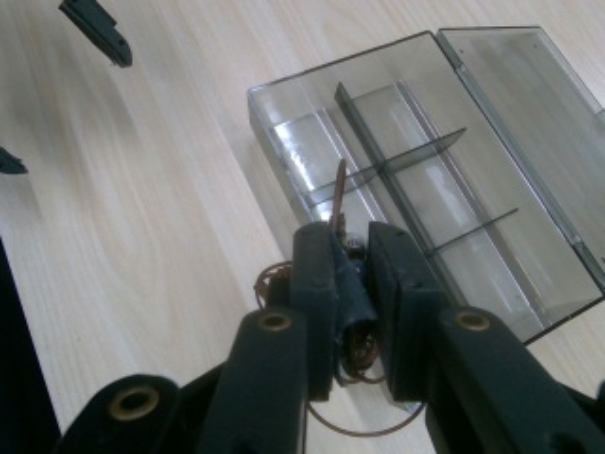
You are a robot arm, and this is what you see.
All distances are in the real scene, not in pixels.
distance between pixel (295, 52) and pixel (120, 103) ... 12.4 cm
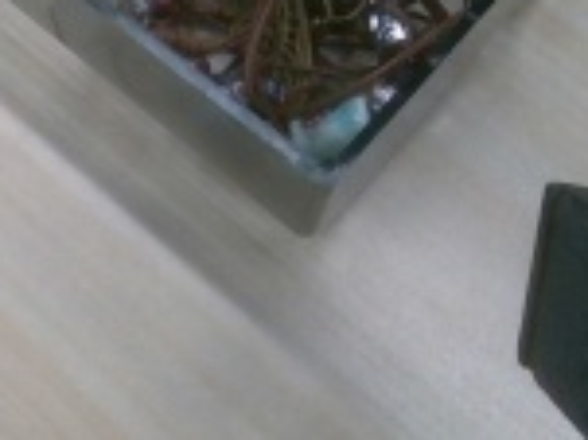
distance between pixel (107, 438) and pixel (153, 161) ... 5.4 cm
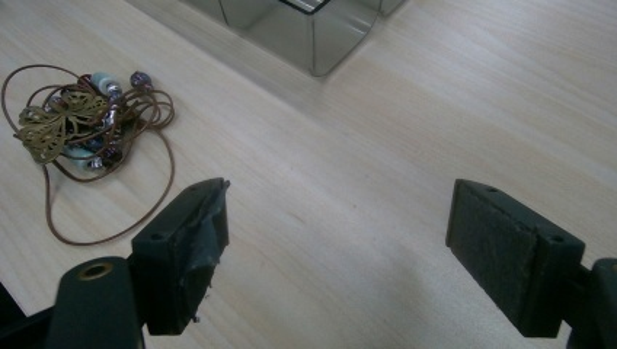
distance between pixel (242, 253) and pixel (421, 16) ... 16.7 cm
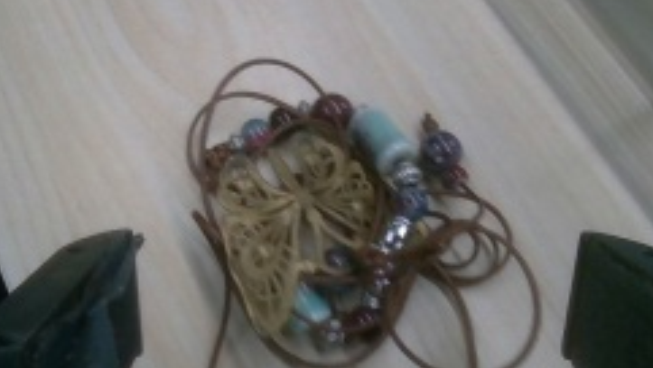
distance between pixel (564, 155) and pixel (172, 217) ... 9.7 cm
